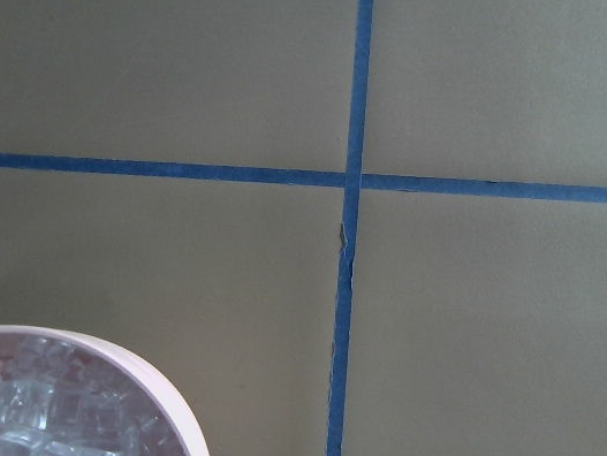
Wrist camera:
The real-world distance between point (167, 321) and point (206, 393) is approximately 0.054 m.
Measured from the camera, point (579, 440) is 0.329 m away.
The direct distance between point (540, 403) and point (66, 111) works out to 0.371 m.
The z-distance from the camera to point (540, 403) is 0.333 m.
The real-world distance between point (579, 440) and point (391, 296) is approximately 0.148 m.
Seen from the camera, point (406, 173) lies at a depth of 0.348 m.
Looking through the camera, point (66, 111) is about 0.375 m away.
